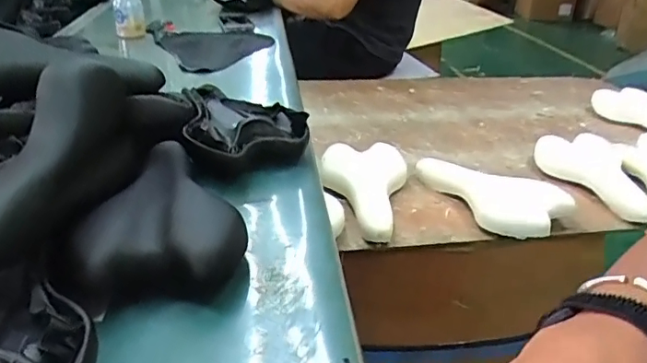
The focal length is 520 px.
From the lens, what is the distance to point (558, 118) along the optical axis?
4.317 feet

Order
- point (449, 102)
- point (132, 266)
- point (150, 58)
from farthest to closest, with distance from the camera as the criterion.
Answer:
1. point (449, 102)
2. point (150, 58)
3. point (132, 266)

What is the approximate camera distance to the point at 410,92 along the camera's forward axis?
4.927 feet

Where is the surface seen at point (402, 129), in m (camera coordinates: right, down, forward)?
(0.184, -0.122, 1.213)

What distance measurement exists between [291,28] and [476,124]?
2.826ft

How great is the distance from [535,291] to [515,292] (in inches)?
1.42

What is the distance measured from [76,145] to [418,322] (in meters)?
0.699

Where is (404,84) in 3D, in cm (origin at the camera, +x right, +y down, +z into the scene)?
(24.5, -29.6, 157.6)

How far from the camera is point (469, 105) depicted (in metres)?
1.372

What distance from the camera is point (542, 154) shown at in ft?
3.358

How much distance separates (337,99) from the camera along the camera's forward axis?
1.442m

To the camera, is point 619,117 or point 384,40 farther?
point 384,40

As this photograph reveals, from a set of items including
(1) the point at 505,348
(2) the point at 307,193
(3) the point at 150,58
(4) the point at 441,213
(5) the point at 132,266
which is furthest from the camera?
(3) the point at 150,58

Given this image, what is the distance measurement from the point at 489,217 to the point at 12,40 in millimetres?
687

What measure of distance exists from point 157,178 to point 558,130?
3.546ft

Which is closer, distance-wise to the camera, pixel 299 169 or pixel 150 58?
pixel 299 169

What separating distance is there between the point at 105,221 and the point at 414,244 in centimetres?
48.5

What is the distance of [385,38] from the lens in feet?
5.393

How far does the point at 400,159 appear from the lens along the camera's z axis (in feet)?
3.223

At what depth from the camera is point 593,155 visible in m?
1.035

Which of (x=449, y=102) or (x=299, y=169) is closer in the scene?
(x=299, y=169)

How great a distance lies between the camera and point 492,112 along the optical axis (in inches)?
51.81

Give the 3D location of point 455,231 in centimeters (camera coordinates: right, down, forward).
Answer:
(21.1, 8.0, 82.6)
